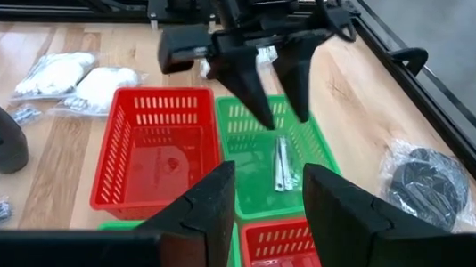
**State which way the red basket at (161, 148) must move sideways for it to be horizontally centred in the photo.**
right

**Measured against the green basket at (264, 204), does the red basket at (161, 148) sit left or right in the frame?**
left

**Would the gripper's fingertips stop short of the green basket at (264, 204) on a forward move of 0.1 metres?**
yes

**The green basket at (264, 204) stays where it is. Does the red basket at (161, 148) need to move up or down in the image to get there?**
down

